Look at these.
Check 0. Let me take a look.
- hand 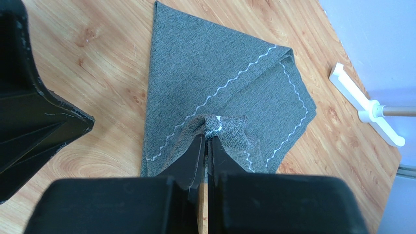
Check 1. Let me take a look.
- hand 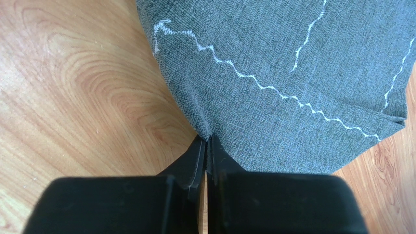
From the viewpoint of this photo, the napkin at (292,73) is 17.3 cm away.
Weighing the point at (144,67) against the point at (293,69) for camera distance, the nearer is the point at (144,67).
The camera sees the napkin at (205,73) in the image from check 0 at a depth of 31.2 cm.
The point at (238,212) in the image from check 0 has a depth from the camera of 3.1 cm.
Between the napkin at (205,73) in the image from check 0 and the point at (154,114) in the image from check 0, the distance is 9.8 cm.
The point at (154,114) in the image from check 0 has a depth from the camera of 27.2 cm.
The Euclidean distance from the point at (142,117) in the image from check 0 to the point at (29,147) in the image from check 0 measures 16.5 cm.
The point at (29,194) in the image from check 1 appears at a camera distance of 11.4 cm.
